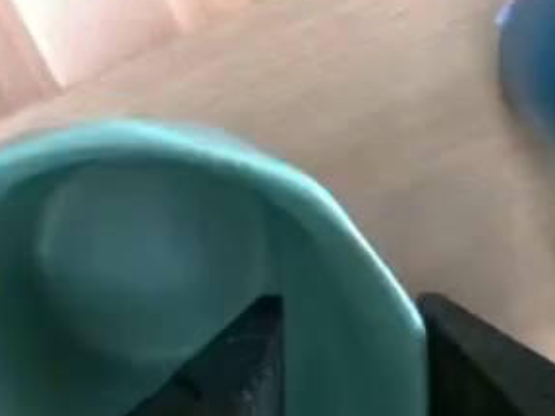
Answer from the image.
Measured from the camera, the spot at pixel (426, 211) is 19.1 cm away.
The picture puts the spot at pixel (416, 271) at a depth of 19.6 cm.
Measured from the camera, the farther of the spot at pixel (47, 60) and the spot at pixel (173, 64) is the spot at pixel (47, 60).
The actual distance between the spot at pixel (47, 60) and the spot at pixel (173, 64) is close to 5.6 cm.
